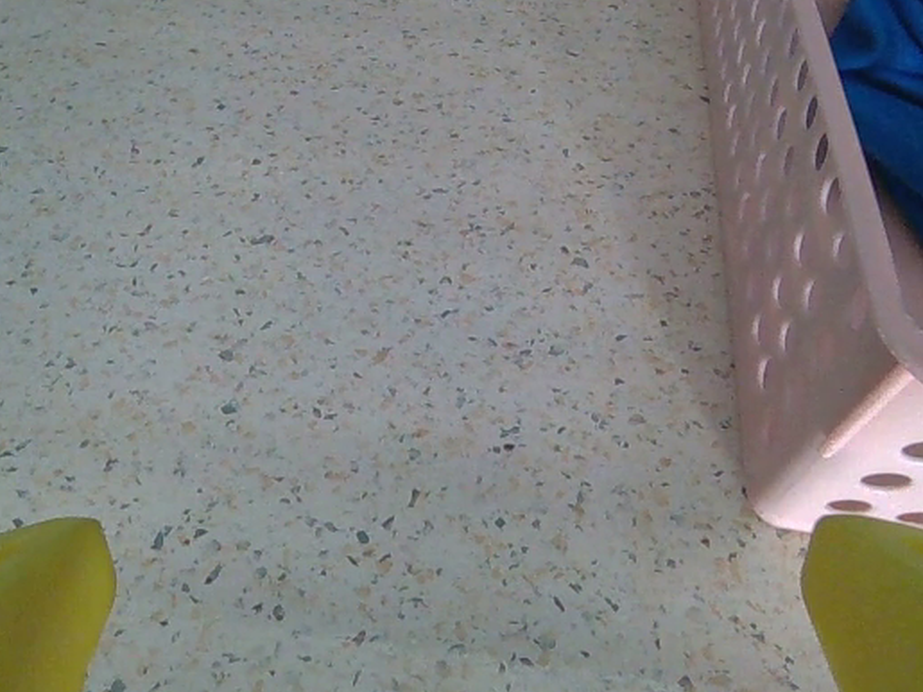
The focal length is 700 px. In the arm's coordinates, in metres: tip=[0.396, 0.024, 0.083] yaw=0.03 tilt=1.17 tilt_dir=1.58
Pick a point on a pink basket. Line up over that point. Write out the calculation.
Pink basket: at (879, 400)
Where the gripper would land: (439, 677)
Error right in the picture: about 0.069 m
Error up in the picture: about 0.025 m
Picture right, in the arm's axes = (cos(yaw), sin(yaw)) = (cos(0.03), sin(0.03)) = (1.000, 0.030)
Picture up, in the arm's axes = (-sin(yaw), cos(yaw)) = (-0.030, 1.000)
Move = error right * picture right + error up * picture up = 0.069 * (1.000, 0.030) + 0.025 * (-0.030, 1.000) = (0.068, 0.027) m
Target = tip + move = (0.396, 0.024) + (0.068, 0.027) = (0.464, 0.051) m
Distance to move = sqrt(0.068^2 + 0.027^2) = 0.073 m
Lined up before the move (within 0.02 m)? 0.073 >= 0.02, so no
